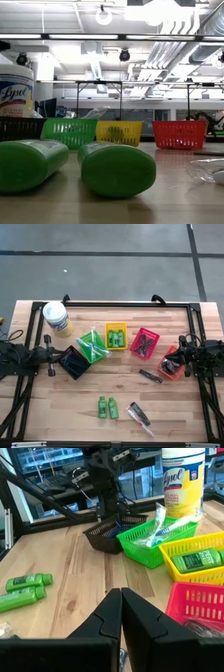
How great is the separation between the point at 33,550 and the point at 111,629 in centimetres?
62.8

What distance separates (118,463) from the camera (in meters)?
0.55

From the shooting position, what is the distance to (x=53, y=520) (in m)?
0.81

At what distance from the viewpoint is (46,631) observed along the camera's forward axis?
0.33 meters

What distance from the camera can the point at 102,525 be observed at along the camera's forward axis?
1.945 ft

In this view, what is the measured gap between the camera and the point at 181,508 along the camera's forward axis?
1.912 ft

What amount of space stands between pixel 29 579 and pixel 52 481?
0.98 m

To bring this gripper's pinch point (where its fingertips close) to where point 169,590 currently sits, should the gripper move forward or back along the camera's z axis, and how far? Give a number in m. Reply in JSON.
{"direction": "forward", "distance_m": 0.259}

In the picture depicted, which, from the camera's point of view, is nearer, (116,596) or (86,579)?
(116,596)

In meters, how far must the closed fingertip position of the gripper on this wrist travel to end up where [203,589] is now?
0.21

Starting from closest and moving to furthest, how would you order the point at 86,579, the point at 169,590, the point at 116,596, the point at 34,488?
the point at 116,596 → the point at 169,590 → the point at 86,579 → the point at 34,488

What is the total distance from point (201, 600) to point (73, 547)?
1.330ft

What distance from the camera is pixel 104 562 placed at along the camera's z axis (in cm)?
49.5

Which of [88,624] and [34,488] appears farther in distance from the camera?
[34,488]

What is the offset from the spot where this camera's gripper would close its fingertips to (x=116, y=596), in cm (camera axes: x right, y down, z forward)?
(-0.4, -0.2, -1.8)

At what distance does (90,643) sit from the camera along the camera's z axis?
0.03 meters

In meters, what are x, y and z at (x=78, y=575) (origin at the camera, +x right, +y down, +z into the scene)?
(-0.077, 0.035, 0.463)

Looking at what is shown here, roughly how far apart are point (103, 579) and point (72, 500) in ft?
2.54

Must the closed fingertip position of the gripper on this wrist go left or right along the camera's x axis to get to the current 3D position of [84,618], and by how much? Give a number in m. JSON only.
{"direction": "left", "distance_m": 0.054}

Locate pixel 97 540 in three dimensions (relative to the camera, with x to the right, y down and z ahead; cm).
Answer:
(-3.7, -5.1, 52.1)

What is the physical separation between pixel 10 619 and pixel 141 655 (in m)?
0.37

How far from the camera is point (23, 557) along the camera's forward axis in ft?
1.99

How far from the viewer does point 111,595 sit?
0.305ft

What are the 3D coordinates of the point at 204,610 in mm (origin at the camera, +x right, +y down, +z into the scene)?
(132, 72, 291)

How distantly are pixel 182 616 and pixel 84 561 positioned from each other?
0.29 metres

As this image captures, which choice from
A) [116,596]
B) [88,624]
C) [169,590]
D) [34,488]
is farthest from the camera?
[34,488]

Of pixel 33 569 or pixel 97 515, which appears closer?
pixel 33 569
